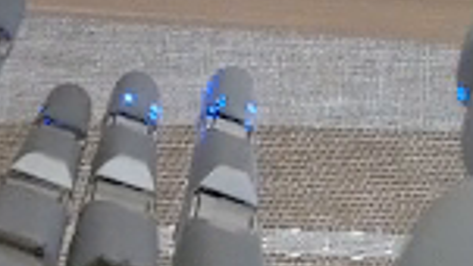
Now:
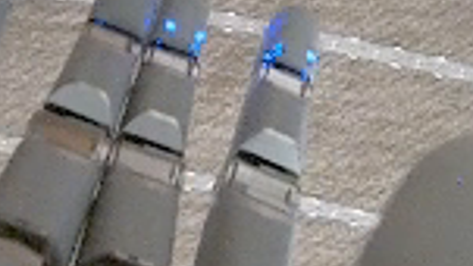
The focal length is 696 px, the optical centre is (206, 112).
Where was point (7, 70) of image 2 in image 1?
out of view
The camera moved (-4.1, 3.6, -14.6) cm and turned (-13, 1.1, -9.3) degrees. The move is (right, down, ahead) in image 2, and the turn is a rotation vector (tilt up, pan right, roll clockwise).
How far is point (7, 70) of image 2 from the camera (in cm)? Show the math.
Same point in image 1: out of view, so can't triangulate
Depth by eye: about 50.1 cm
